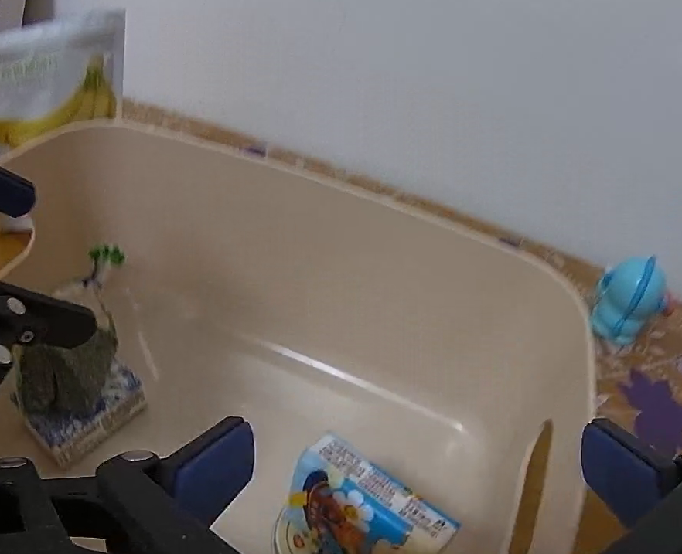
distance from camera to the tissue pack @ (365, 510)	20 cm
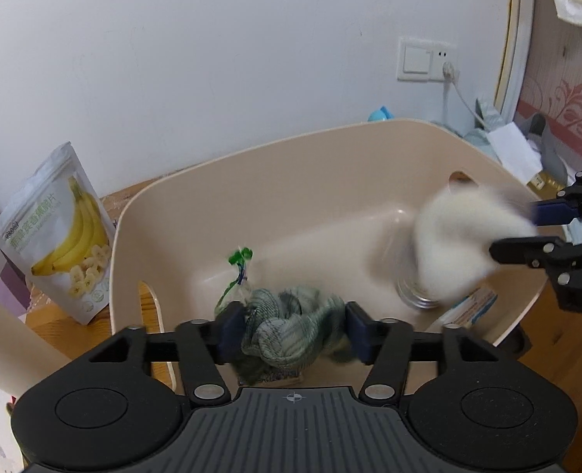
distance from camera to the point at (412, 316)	24 cm
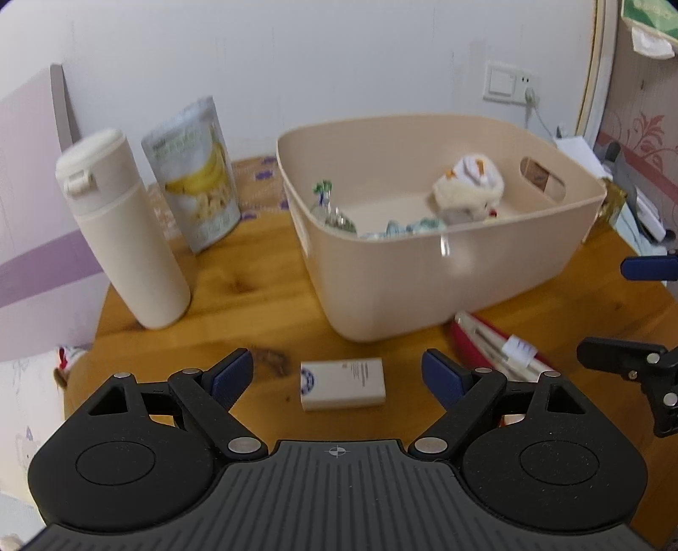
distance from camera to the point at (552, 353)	23 cm
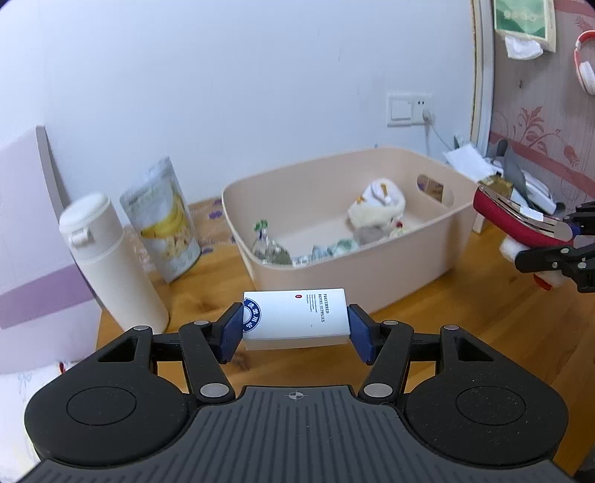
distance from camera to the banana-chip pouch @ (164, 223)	36 cm
